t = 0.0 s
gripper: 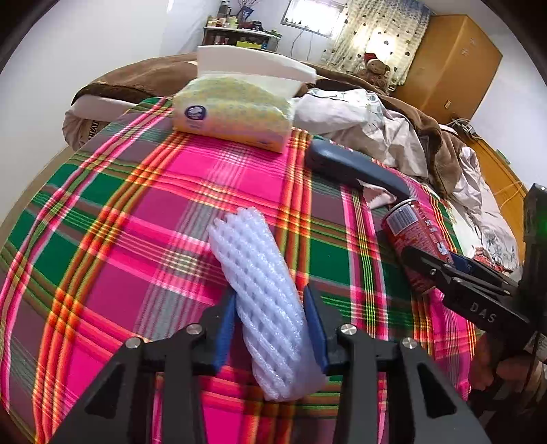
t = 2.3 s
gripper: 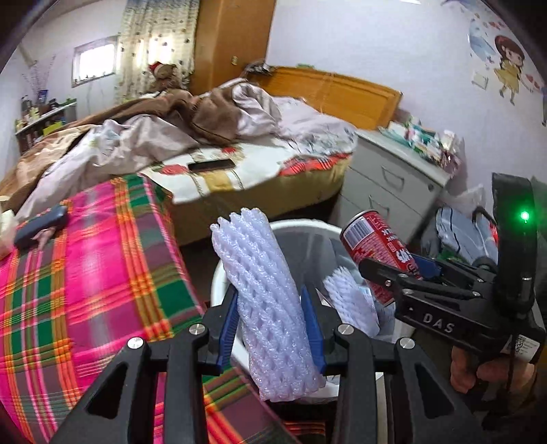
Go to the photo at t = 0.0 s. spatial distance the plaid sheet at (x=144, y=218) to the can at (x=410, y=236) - 22.1 centimetres
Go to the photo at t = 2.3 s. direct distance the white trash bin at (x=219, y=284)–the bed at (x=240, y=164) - 56.6 centimetres
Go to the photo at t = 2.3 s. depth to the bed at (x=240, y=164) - 69.4 centimetres
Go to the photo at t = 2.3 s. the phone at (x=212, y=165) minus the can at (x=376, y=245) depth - 49.6 centimetres
